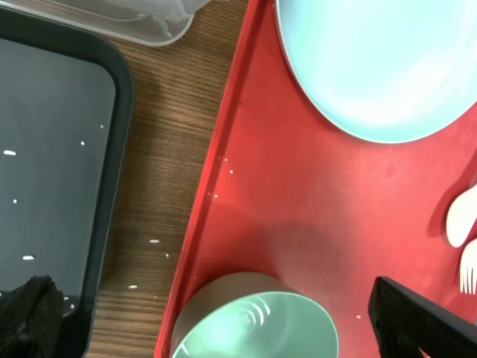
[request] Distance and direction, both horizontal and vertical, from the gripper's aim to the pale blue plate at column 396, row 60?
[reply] Move 12.7 centimeters to the right and 4.9 centimeters up.
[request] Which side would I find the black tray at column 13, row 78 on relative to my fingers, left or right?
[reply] Left, as far as I can tell.
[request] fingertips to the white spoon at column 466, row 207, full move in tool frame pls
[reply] The fingertips will meet the white spoon at column 466, row 207 after a gripper-frame move of 21.0 centimeters to the right, 6.6 centimeters down and 16.0 centimeters forward.
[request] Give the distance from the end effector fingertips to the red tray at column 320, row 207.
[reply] Roughly 17.0 centimeters.
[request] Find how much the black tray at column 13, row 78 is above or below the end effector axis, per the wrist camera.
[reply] 4.6 centimeters up in the wrist view.
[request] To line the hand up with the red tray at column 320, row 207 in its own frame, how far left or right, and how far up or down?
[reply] Aligning the claw with the red tray at column 320, row 207 in the end effector's frame takes 7.9 centimeters to the right and 5.4 centimeters down.
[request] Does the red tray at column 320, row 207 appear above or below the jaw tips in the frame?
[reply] The red tray at column 320, row 207 appears above the jaw tips in the frame.
